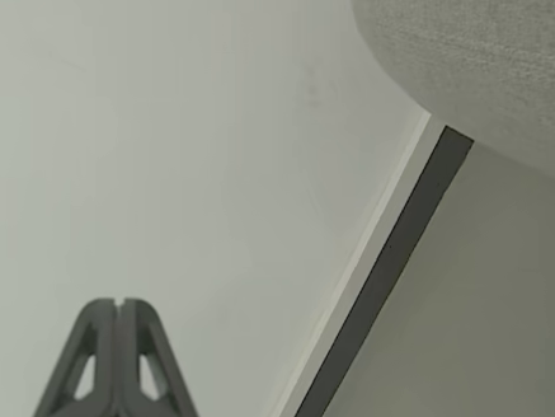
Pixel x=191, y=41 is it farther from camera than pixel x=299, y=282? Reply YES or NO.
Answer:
NO.
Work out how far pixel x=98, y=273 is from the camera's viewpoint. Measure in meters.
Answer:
The z-distance from the camera to pixel x=98, y=273 is 0.695 metres.
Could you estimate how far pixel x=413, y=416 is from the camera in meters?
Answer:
From the lens, pixel x=413, y=416 is about 0.746 metres away.
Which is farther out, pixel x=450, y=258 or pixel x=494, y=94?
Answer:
Of pixel x=450, y=258 and pixel x=494, y=94, the one farther from the camera is pixel x=450, y=258.
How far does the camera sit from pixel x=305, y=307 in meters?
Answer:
The distance from the camera to pixel x=305, y=307 is 0.809 metres.
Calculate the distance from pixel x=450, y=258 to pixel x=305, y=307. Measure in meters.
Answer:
In the real scene, pixel x=450, y=258 and pixel x=305, y=307 are separated by 0.174 metres, point to point.
